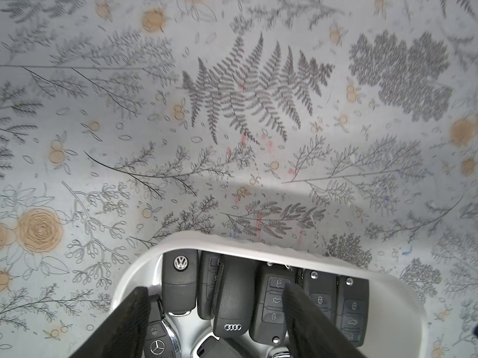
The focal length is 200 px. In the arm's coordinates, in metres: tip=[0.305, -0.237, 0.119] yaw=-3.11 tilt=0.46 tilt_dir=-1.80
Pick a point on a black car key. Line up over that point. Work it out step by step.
Black car key: pixel (180, 259)
Going straight down, the gripper lands at: (199, 231)
Gap right in the image ≈ -0.019 m
Gap up in the image ≈ -0.019 m
Image right, in the arm's axes = (cos(yaw), sin(yaw)) = (cos(-3.11), sin(-3.11)) = (-1.000, -0.032)
Image up, in the arm's axes = (-sin(yaw), cos(yaw)) = (0.032, -1.000)
Move = gap right · image right + gap up · image up = -0.019 · (-1.000, -0.032) + (-0.019) · (0.032, -1.000) = (0.018, 0.020) m
Target = tip + move = (0.305, -0.237) + (0.018, 0.020) = (0.323, -0.217) m
Distance to move = √(0.018² + 0.020²) = 0.027 m
Already lined up (within 0.02 m)? 0.027 ≥ 0.02, so no
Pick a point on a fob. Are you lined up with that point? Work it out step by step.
Fob: pixel (232, 308)
Going straight down, the gripper lands at: (199, 231)
Gap right in the image ≈ 0.027 m
Gap up in the image ≈ -0.058 m
Image right, in the arm's axes = (cos(yaw), sin(yaw)) = (cos(-3.11), sin(-3.11)) = (-1.000, -0.032)
Image up, in the arm's axes = (-sin(yaw), cos(yaw)) = (0.032, -1.000)
Move = gap right · image right + gap up · image up = 0.027 · (-1.000, -0.032) + (-0.058) · (0.032, -1.000) = (-0.029, 0.057) m
Target = tip + move = (0.305, -0.237) + (-0.029, 0.057) = (0.276, -0.180) m
Distance to move = √((-0.029)² + 0.057²) = 0.064 m
Lined up (within 0.02 m)? 0.064 ≥ 0.02, so no
